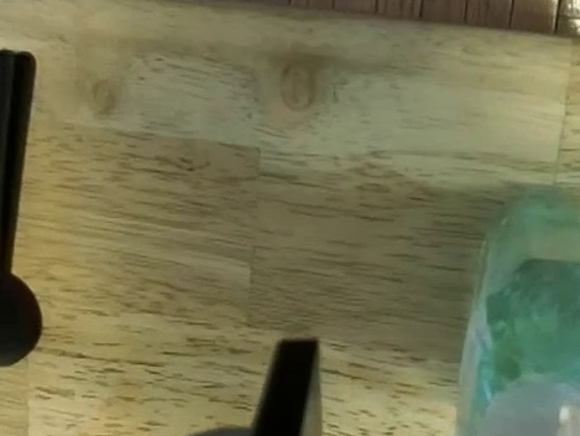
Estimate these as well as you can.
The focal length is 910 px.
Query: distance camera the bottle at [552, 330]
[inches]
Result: 7.1 inches
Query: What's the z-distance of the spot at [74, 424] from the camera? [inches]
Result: 13.7 inches
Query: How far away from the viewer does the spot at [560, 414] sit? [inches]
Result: 6.5 inches
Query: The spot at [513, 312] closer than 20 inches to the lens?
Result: Yep
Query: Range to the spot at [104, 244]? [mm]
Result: 329 millimeters
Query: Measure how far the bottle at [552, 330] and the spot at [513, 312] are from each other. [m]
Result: 0.010 meters
